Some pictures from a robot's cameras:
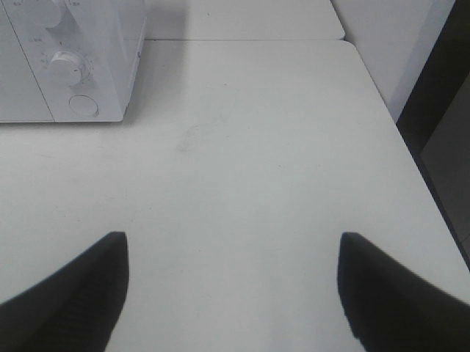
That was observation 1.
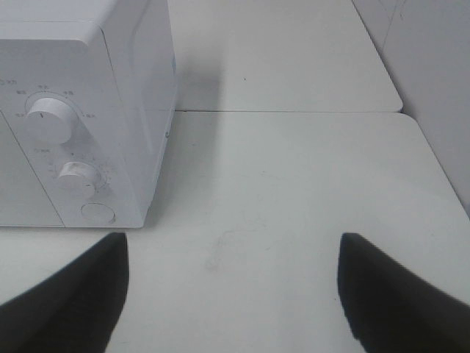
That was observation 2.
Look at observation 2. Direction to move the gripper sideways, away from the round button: right.
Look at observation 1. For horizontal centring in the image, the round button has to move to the right.
